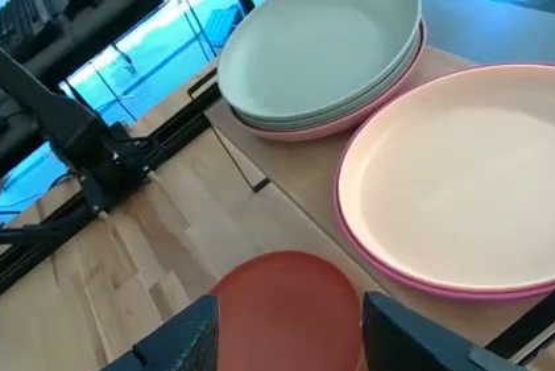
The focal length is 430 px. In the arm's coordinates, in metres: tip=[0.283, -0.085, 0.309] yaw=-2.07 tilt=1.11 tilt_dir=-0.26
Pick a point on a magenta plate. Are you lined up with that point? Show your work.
Magenta plate: at (467, 295)
Spot straight below the gripper: below the image
Error right in the image ≈ 0.053 m
Error up in the image ≈ 0.071 m
Image right, in the arm's axes = (cos(yaw), sin(yaw)) = (cos(-2.07), sin(-2.07)) = (-0.479, -0.878)
Image up, in the arm's axes = (-sin(yaw), cos(yaw)) = (0.878, -0.479)
Move = error right × image right + error up × image up = 0.053 × (-0.479, -0.878) + 0.071 × (0.878, -0.479) = (0.037, -0.081) m
Goal = tip + move = (0.283, -0.085) + (0.037, -0.081) = (0.320, -0.166) m
Distance to move = √(0.037² + (-0.081)²) = 0.089 m
Lined up (within 0.02 m)? 0.089 ≥ 0.02, so no
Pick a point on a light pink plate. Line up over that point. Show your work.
Light pink plate: at (319, 132)
Spot straight below the gripper: below the image
Error right in the image ≈ -0.012 m
Error up in the image ≈ 0.244 m
Image right, in the arm's axes = (cos(yaw), sin(yaw)) = (cos(-2.07), sin(-2.07)) = (-0.479, -0.878)
Image up, in the arm's axes = (-sin(yaw), cos(yaw)) = (0.878, -0.479)
Move = error right × image right + error up × image up = -0.012 × (-0.479, -0.878) + 0.244 × (0.878, -0.479) = (0.220, -0.106) m
Goal = tip + move = (0.283, -0.085) + (0.220, -0.106) = (0.503, -0.191) m
Distance to move = √(0.220² + (-0.106)²) = 0.244 m
Lined up already (within 0.02 m)? 0.244 ≥ 0.02, so no
